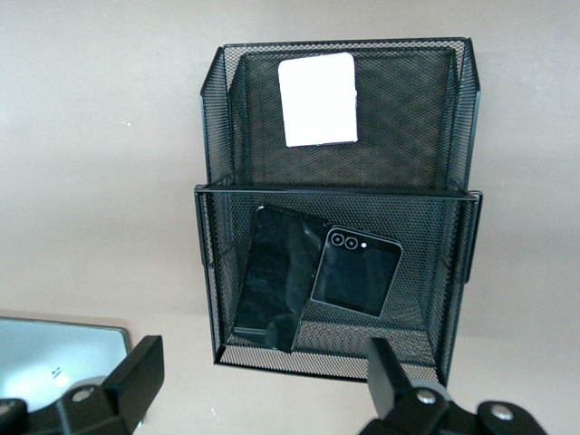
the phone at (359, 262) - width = 72mm
